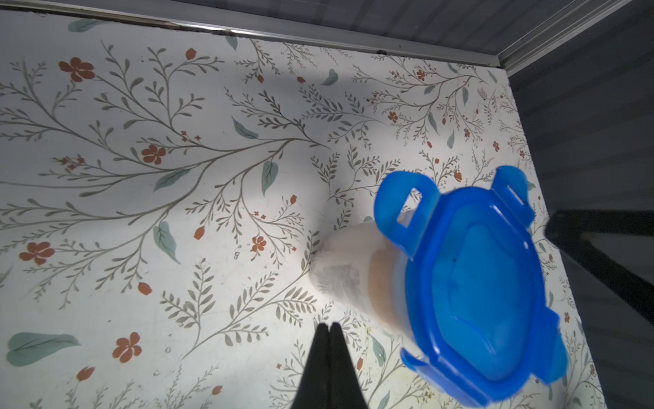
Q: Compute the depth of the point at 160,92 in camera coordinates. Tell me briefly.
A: The estimated depth of the point at 160,92 from the camera is 19.0cm.
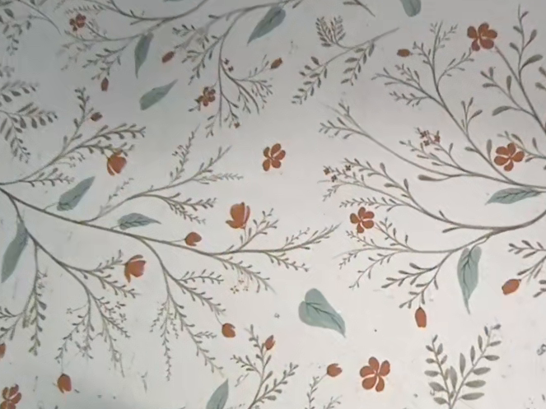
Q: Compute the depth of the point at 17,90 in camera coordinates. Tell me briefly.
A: The estimated depth of the point at 17,90 from the camera is 49.3cm.
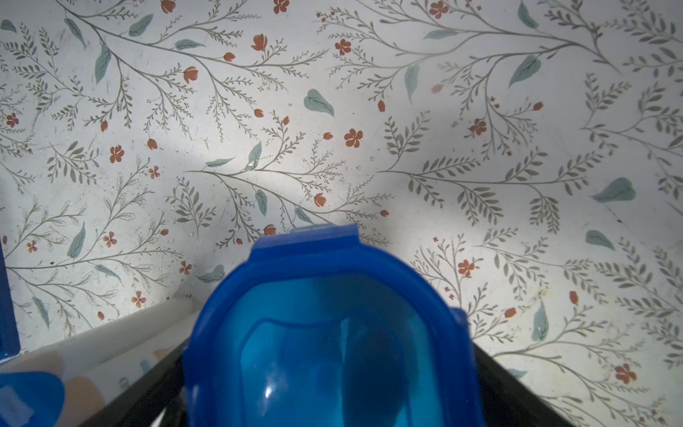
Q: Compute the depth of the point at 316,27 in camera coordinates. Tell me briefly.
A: The estimated depth of the point at 316,27 from the camera is 22.8cm.
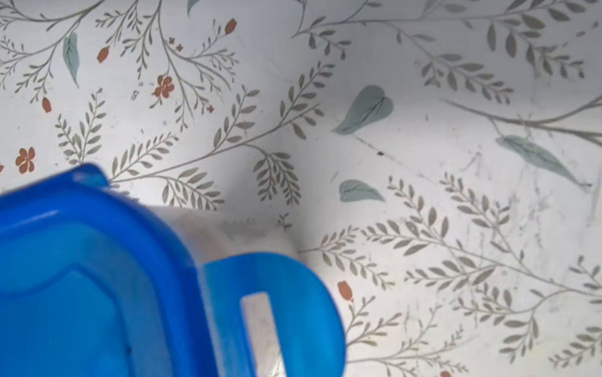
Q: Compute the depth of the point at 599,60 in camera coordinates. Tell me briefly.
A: The estimated depth of the point at 599,60 from the camera is 20.7cm.
